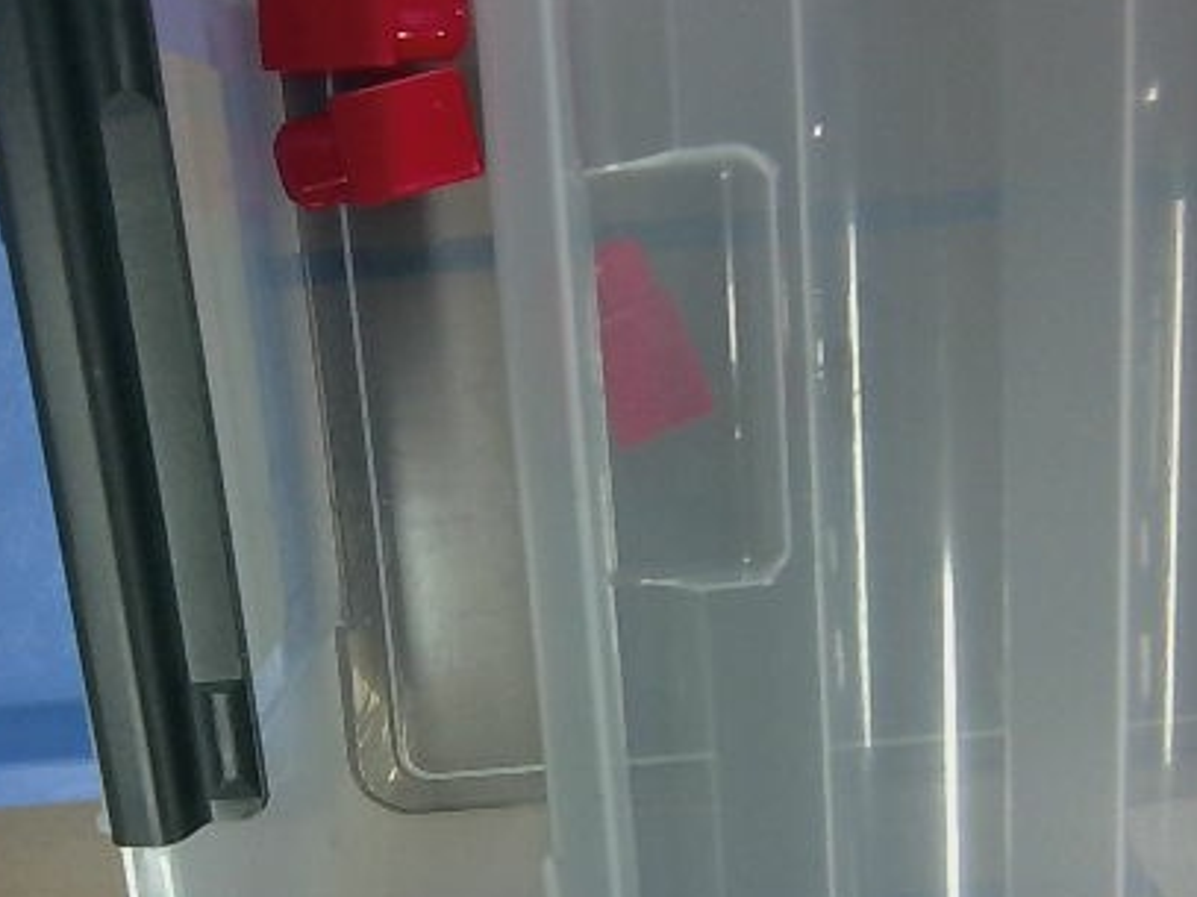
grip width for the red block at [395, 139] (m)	0.03
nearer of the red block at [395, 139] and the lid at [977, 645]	red block
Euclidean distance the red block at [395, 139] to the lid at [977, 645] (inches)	10
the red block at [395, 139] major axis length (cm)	6
